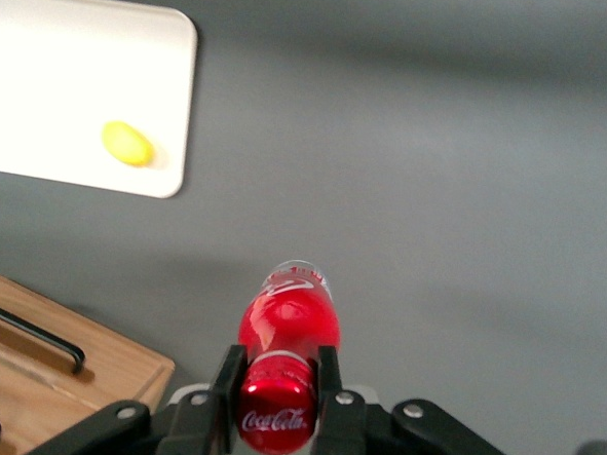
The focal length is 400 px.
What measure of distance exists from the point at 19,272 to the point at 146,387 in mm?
299

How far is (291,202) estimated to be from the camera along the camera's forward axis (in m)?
0.601

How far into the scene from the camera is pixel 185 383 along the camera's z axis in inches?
25.92

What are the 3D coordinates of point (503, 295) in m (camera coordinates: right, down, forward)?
(0.310, 0.105, 0.610)

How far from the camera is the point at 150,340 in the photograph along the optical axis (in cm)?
64.9

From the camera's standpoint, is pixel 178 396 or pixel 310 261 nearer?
pixel 178 396

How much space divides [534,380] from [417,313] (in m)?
0.223

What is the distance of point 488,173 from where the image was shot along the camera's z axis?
58.1 cm

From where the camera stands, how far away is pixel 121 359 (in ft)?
1.924

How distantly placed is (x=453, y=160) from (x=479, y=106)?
83mm

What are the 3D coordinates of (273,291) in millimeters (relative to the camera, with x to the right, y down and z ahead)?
(-15, 32, 197)

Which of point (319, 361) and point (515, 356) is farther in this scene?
point (515, 356)

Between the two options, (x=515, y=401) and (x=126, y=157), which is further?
(x=515, y=401)

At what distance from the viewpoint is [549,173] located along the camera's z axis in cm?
57.7

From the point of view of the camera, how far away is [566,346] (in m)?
0.619

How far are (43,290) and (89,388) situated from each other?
0.231 metres

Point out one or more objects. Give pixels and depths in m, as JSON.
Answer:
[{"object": "red cap", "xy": [276, 416], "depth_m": 0.125}]

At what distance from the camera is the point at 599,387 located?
2.060 ft
